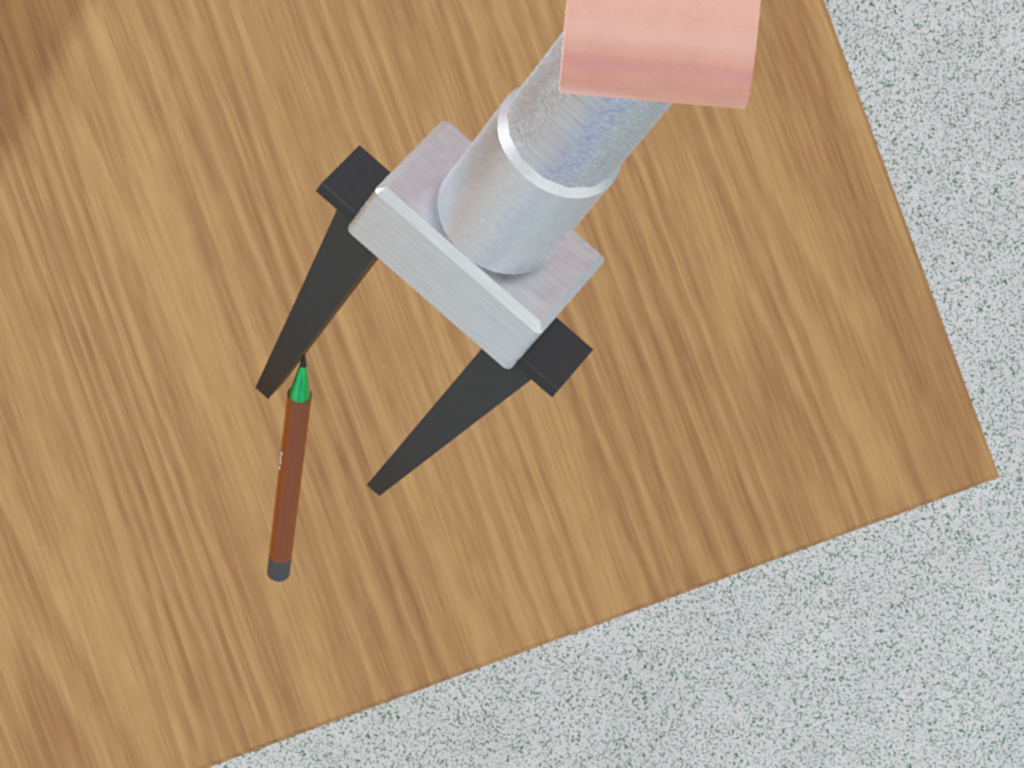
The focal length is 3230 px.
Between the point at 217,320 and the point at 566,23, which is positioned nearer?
the point at 566,23

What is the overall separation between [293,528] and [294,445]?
0.172 ft

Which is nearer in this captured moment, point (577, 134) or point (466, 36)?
point (577, 134)

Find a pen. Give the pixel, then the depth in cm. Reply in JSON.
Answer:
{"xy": [289, 475], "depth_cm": 123.0}

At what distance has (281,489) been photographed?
4.060 ft

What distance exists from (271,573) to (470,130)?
0.210 meters

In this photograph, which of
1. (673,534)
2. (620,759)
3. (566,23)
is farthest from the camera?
(620,759)

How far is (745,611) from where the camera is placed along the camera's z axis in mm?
2183

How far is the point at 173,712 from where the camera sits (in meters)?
1.346

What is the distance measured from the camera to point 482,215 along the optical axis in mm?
1049

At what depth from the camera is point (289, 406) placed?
3.942 ft

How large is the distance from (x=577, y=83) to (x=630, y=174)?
0.380m

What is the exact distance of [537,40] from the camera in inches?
53.19

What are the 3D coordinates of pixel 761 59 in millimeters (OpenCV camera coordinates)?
(104, -136, 1351)

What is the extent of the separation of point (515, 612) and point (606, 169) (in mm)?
364

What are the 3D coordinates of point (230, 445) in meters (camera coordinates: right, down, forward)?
(-0.117, 0.026, 1.348)

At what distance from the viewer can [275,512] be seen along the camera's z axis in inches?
49.22

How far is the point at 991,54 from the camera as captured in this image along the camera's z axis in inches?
86.18
